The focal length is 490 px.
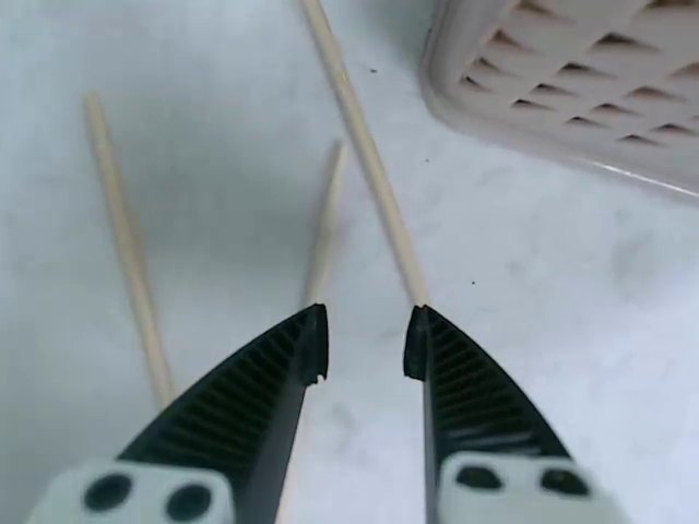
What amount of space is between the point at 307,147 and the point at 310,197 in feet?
0.057

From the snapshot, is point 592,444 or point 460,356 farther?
point 592,444

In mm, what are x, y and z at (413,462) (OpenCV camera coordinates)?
(19, 72, 177)

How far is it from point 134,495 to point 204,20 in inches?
6.27

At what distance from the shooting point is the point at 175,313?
0.175 meters

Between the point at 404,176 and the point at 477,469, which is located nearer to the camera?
the point at 477,469

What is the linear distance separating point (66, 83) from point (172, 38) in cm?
4.1

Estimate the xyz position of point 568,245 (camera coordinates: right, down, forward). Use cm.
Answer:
(7.4, -0.6, 17.6)

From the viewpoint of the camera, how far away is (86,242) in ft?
0.572

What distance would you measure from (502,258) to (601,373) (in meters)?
0.054

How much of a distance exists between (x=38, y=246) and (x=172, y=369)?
6.4cm

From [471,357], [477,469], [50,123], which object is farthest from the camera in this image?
[50,123]

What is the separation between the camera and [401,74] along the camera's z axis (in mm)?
175

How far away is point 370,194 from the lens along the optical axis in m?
0.175

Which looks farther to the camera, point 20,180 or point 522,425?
point 20,180

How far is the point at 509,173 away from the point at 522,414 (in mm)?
105

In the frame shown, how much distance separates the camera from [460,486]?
7.3 cm

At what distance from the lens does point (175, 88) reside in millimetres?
174

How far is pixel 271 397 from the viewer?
100mm

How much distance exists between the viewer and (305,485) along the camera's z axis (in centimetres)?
17.7

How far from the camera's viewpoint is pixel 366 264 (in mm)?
176

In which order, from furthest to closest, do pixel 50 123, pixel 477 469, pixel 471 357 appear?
pixel 50 123 → pixel 471 357 → pixel 477 469

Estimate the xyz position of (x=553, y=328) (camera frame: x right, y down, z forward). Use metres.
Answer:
(0.069, 0.024, 0.176)
